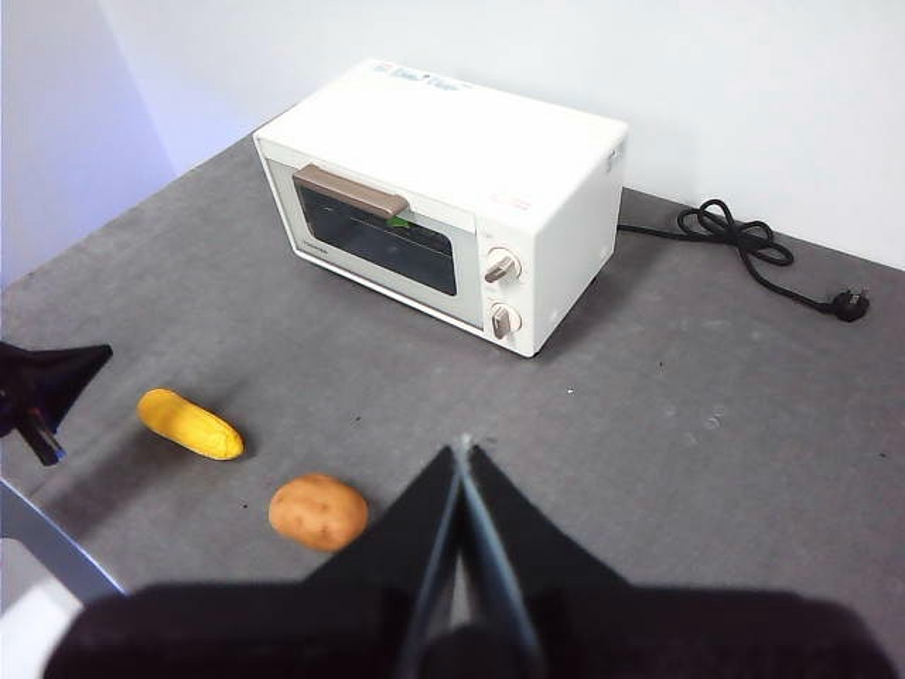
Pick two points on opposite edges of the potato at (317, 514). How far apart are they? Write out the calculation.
Actual size ≈ 6.1 cm
Endpoints: (303, 543), (335, 479)
Size in the image = √((335 - 303)² + (543 - 479)²) = 72 px
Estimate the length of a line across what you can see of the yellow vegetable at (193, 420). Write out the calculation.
Actual size ≈ 4.1 cm
Endpoints: (181, 445), (200, 407)
Size in the image = √((200 - 181)² + (445 - 407)²) = 42 px
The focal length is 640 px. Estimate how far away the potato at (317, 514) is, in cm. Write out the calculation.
Distance = focal length × actual size / size in the image = 640 × 6.1 / 72 = 54.2 cm
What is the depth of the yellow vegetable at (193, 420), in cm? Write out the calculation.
Distance = focal length × actual size / size in the image = 640 × 4.1 / 42 = 62.5 cm
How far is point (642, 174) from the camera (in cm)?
89.7
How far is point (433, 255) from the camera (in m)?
0.670
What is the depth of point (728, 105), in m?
0.767
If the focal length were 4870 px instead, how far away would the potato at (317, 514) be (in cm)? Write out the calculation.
Distance = focal length × actual size / size in the image = 4870 × 6.1 / 72 = 412.6 cm
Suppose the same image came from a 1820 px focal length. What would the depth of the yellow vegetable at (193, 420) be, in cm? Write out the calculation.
Distance = focal length × actual size / size in the image = 1820 × 4.1 / 42 = 177.7 cm
